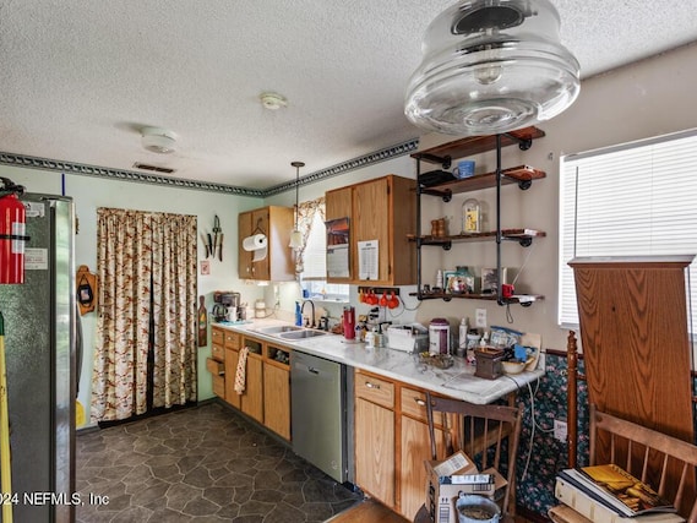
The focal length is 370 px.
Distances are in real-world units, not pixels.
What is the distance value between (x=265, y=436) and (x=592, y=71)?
3628 mm

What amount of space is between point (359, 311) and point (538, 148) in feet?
6.51

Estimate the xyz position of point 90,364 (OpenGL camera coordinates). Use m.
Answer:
(-2.46, -0.98, -3.67)

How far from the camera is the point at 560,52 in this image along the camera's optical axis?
2.90ft

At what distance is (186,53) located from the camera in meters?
1.77

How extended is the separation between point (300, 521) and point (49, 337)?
1728mm

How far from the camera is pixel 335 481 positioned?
2703 mm

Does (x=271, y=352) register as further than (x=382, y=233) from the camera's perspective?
Yes

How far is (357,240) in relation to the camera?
3046 millimetres

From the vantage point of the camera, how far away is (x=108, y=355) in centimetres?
371

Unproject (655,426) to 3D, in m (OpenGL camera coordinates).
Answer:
(1.34, -0.72, -1.57)

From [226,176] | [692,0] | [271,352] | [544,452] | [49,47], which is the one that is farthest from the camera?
[226,176]

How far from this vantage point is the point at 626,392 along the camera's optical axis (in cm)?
164

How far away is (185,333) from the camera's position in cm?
411

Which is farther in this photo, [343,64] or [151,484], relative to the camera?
[151,484]

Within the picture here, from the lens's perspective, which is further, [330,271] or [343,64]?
[330,271]

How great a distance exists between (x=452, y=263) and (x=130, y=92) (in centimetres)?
225

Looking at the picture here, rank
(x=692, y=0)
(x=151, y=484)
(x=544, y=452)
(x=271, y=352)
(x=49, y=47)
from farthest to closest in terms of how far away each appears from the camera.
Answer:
(x=271, y=352)
(x=151, y=484)
(x=544, y=452)
(x=49, y=47)
(x=692, y=0)

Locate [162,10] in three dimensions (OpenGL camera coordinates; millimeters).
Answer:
(-723, 978, -1483)

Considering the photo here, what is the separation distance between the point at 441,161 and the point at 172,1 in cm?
179

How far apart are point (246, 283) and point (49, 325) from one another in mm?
2921

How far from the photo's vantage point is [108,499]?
2.58 m

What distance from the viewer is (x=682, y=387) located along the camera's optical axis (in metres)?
1.48
